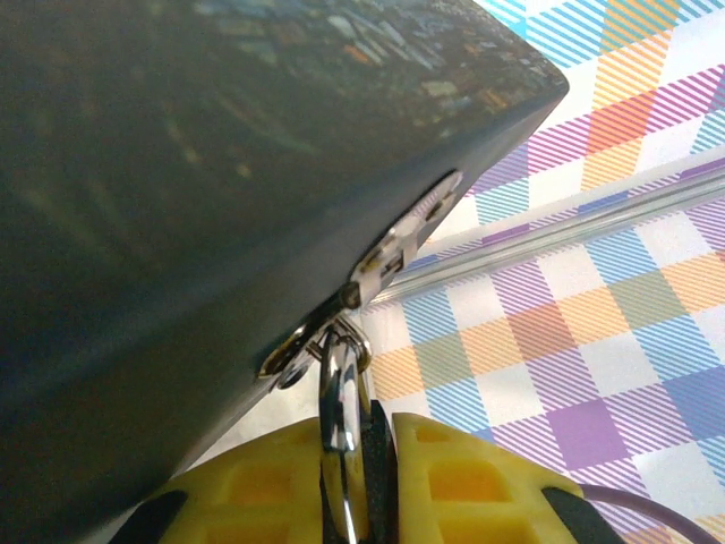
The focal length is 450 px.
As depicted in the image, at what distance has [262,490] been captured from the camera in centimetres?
7.1

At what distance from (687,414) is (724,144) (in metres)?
0.438

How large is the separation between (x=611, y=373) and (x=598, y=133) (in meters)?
0.373

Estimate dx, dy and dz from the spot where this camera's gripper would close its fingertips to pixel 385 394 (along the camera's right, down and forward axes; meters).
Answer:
(0.052, 0.183, 0.705)

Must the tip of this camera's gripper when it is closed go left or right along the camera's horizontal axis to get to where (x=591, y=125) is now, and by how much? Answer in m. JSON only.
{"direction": "right", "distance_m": 0.340}

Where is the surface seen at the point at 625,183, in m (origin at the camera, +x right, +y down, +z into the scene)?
(0.467, -0.156, 0.762)

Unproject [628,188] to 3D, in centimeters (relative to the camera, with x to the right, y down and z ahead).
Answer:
(47.9, -14.9, 77.6)

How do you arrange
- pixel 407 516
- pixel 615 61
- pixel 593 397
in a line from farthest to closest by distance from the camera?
pixel 593 397
pixel 615 61
pixel 407 516

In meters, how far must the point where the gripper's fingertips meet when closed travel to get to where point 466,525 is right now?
0.037

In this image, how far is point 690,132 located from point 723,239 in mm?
199

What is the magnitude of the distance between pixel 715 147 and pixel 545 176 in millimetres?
287

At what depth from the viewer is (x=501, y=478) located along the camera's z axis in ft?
0.226

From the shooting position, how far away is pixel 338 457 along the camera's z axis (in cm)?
6.9

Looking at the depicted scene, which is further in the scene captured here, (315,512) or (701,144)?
(701,144)

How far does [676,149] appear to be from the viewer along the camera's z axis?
2.328 ft

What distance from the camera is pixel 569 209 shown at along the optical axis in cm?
79.9

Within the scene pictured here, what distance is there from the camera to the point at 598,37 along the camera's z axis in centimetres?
52.5

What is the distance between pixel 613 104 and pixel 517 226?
25.7 cm

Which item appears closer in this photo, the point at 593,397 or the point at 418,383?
the point at 593,397

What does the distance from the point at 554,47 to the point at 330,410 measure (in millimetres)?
589

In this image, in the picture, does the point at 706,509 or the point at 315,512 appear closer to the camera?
the point at 315,512

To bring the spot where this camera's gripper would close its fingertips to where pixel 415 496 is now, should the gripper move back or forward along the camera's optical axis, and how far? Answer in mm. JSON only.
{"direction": "back", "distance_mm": 30}

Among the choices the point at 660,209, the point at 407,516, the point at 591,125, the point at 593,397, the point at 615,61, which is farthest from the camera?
the point at 660,209

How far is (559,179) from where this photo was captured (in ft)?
2.385

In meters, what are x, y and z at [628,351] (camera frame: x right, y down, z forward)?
(0.437, 0.126, 0.708)

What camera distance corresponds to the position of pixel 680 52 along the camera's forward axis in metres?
0.560

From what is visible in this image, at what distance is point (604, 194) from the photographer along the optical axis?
2.561ft
